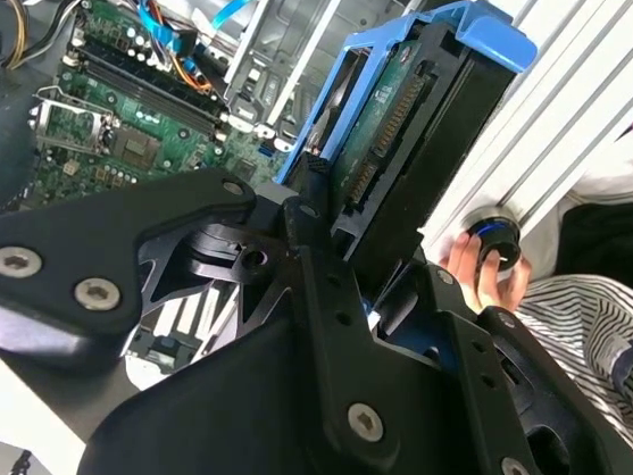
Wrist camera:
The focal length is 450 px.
* **the surface at (169, 85) distance from viewpoint:** 42cm
* **depth to the surface at (471, 126):** 11cm
* **true distance the surface at (555, 307) to the surface at (471, 126):** 85cm
* **lens-to-surface at (555, 307) distance:** 84cm
* **farther from viewpoint the surface at (486, 452) vs the surface at (372, 160):** the surface at (372, 160)
* **distance camera to the surface at (572, 99):** 46cm
* **the surface at (486, 452)–the surface at (255, 389) distance:** 4cm
